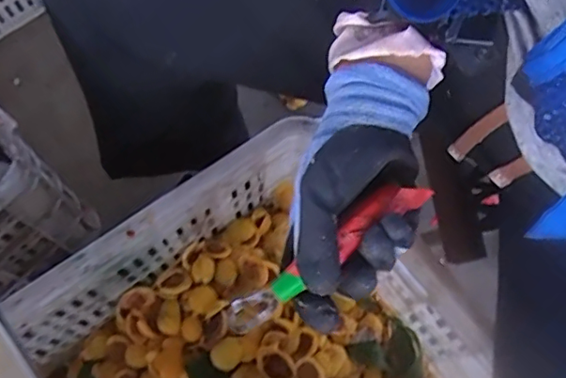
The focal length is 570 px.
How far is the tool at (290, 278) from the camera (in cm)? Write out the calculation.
Edge pixels: (226, 324), (411, 188)
Physical size parallel to the image plane ≈ 14.8 cm
Apparent size = √((411 - 226)² + (324 - 188)²) = 230 px
Depth = focal length × physical size / apparent size = 570 × 14.8 / 230 = 36.7 cm
